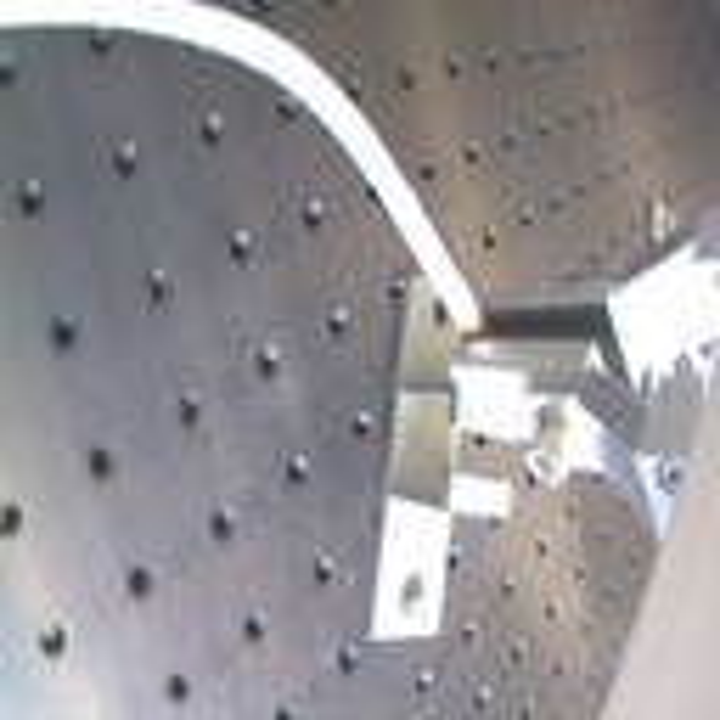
For the spot at pixel 379,615 and the spot at pixel 87,143, which is farther from the camera?
the spot at pixel 379,615
Assess if the spot at pixel 486,587 is at a larger distance from the camera than the spot at pixel 272,233. (yes/no)
yes
Say the depth of the spot at pixel 87,576. A rough figure will do. Say it as you would aloud.
thirteen centimetres
